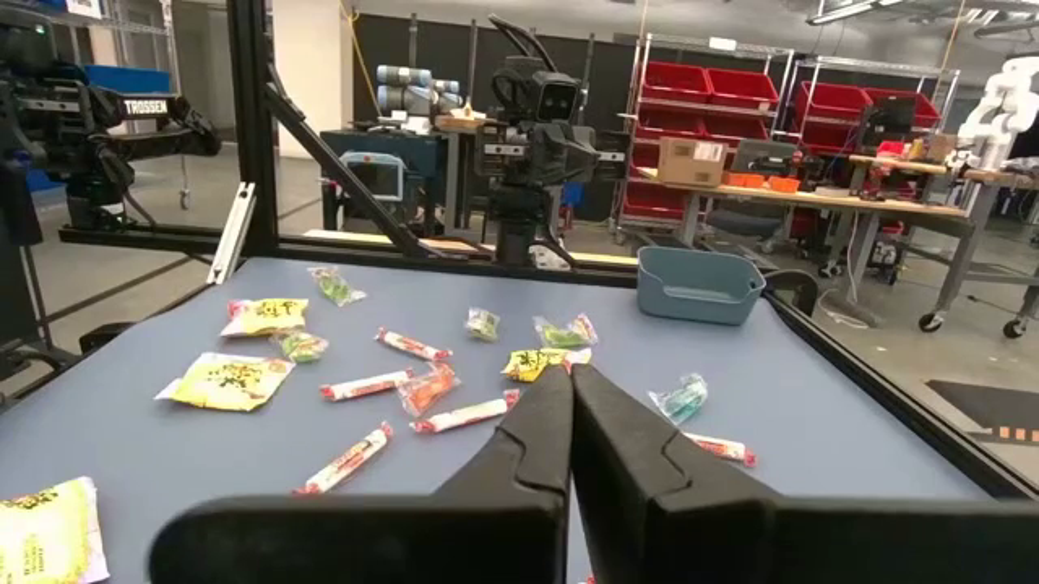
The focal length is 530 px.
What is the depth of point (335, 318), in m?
0.564
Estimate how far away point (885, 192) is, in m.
3.410
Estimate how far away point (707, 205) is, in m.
3.610
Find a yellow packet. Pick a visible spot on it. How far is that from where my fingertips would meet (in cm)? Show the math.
Where the fingertips would meet: at (574, 383), depth ≈ 10.9 cm
Yellow packet: at (262, 317), depth ≈ 51.6 cm
Ahead = object depth - fingertip depth = 51.6 - 10.9 = 40.7 cm
Right of the fingertips ≈ -26.7 cm
Down from the fingertips ≈ 0.4 cm
Total distance = √(ahead² + right² + down²) = √(40.7² + (-26.7)² + 0.4²) = 48.7 cm
